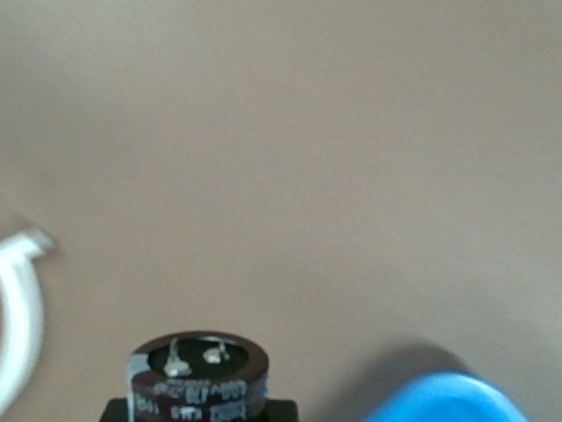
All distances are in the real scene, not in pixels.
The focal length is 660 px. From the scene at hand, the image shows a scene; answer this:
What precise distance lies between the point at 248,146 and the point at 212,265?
73 mm

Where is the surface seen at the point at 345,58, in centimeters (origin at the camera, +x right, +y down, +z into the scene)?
(3.6, -8.6, 37.8)

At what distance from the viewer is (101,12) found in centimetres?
37.1

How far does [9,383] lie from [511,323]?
295 mm

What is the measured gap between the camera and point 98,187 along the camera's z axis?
382 millimetres

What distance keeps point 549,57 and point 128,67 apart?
23.8 cm

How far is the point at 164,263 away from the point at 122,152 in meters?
0.070

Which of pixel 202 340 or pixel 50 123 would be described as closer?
pixel 202 340

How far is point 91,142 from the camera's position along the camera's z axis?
0.379 m

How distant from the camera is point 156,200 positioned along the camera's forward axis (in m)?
0.384

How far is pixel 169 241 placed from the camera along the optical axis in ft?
1.268

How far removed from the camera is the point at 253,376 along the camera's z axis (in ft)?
0.423

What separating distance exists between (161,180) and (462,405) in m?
0.221

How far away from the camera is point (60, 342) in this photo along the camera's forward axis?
39.1cm

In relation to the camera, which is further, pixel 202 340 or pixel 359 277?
pixel 359 277

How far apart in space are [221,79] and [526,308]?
223mm

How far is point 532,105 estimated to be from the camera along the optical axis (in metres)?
0.384

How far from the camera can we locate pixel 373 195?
1.270 ft

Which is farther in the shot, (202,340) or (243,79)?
(243,79)

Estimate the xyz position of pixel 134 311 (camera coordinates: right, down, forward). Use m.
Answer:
(-0.088, 0.060, 0.390)

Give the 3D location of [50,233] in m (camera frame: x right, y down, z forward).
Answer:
(-0.137, 0.013, 0.384)
